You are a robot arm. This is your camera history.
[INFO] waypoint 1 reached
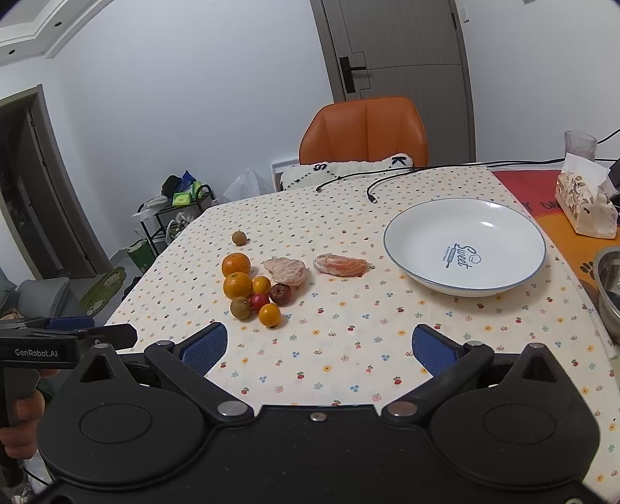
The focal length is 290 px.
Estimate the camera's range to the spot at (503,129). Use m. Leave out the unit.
1.17
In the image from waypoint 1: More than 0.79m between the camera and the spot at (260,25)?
Yes
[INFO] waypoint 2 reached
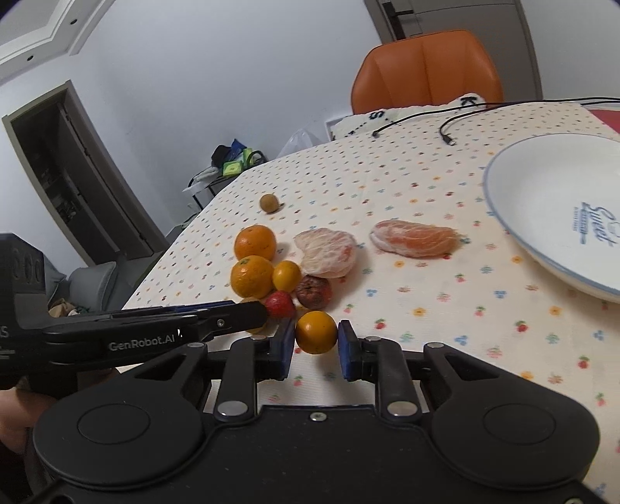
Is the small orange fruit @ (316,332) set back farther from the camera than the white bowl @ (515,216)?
No
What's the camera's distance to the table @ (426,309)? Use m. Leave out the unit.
0.17
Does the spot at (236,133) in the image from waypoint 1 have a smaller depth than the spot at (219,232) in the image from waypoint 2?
No
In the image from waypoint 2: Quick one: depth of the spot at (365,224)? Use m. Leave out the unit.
0.27
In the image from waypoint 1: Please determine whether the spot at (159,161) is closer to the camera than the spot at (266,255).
No
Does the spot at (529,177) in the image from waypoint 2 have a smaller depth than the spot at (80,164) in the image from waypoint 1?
Yes
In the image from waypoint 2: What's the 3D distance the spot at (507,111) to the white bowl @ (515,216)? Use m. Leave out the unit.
0.34
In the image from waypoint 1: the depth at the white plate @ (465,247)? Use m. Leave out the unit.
0.35
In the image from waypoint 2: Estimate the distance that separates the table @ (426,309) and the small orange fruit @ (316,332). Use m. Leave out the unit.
0.08
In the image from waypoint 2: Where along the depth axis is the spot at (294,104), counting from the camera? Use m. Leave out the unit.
1.64
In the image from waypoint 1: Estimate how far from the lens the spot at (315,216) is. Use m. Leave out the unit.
0.53
